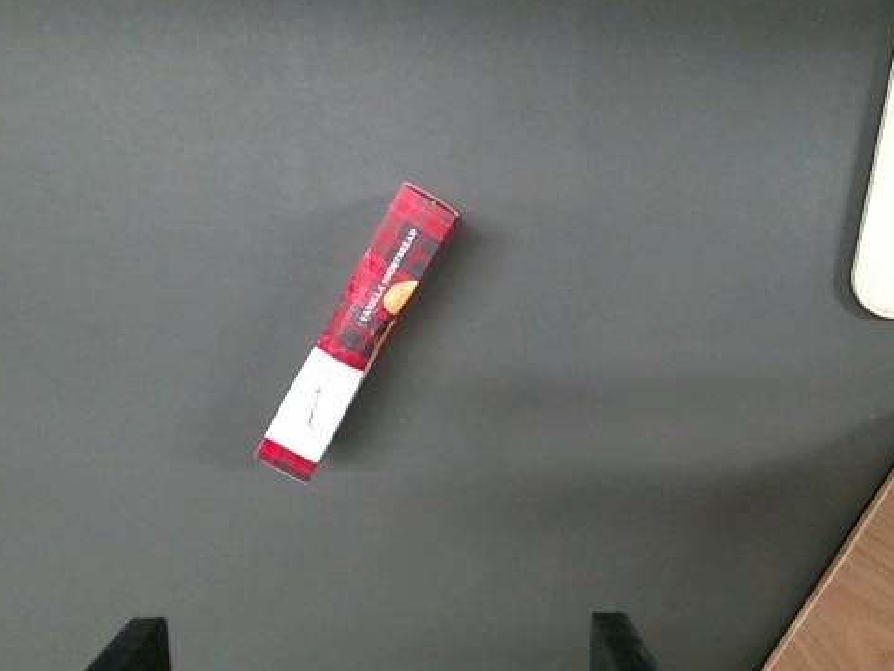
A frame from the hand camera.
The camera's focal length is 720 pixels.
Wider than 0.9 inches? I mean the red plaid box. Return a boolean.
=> True
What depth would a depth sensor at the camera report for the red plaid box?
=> It's 18.0 inches away.
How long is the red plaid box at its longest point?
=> I'd put the red plaid box at 8.3 inches.
